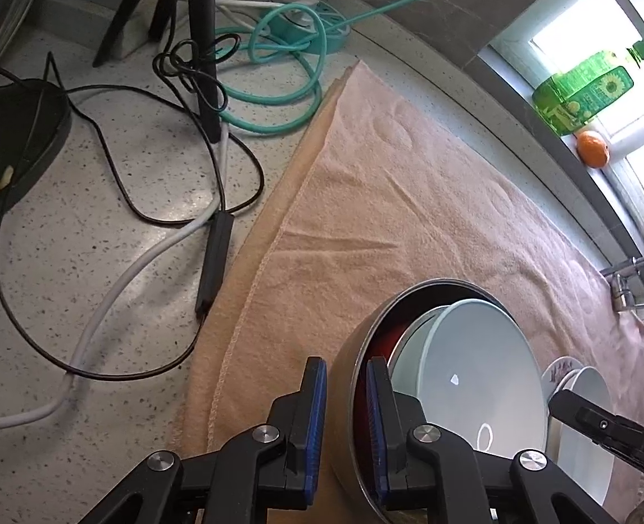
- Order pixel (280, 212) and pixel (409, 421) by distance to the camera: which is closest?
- Pixel (409, 421)
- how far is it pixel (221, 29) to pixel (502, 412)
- 44 centimeters
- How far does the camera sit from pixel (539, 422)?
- 16 centimeters
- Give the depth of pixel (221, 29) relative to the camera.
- 31 centimeters
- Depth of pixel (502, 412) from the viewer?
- 16 centimeters
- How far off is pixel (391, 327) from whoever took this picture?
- 16 centimeters
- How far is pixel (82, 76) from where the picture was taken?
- 23 centimeters
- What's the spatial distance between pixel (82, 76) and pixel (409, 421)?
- 36 centimeters
